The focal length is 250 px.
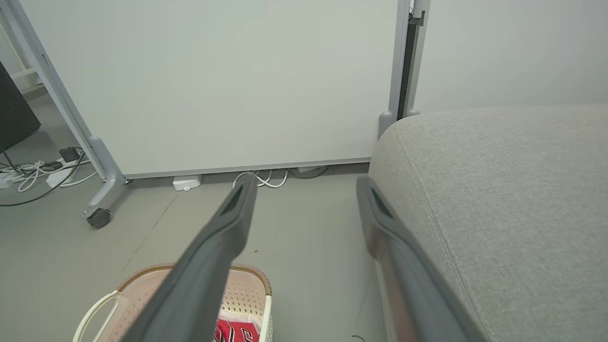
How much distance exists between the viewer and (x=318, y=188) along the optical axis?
0.853m

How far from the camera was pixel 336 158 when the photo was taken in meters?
0.842

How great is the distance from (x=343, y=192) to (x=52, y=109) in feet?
8.539

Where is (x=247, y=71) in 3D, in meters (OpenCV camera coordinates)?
(-0.154, -0.271, 0.682)

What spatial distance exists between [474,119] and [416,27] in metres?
0.340

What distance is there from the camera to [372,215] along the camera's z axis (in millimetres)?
82

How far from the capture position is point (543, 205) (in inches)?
9.18

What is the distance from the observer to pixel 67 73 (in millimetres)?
694

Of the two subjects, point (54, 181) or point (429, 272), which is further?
point (54, 181)

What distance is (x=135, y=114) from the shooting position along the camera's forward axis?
76.4cm

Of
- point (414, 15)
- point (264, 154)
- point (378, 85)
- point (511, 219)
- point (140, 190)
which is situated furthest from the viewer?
point (140, 190)

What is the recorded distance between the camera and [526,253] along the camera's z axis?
203mm

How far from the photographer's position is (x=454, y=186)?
28.9 centimetres

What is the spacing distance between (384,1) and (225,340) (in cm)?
77.4

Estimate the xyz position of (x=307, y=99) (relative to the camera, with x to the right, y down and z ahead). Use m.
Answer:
(0.008, -0.207, 0.724)

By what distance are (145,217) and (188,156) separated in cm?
24.1

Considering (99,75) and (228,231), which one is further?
(99,75)

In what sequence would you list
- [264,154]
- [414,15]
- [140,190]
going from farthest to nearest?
[140,190] → [264,154] → [414,15]

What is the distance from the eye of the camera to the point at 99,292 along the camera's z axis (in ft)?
2.002

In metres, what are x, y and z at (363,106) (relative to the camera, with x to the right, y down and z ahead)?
(0.175, -0.189, 0.731)

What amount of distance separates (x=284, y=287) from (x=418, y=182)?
408mm

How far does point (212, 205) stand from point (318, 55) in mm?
573

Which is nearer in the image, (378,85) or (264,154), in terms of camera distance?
(378,85)
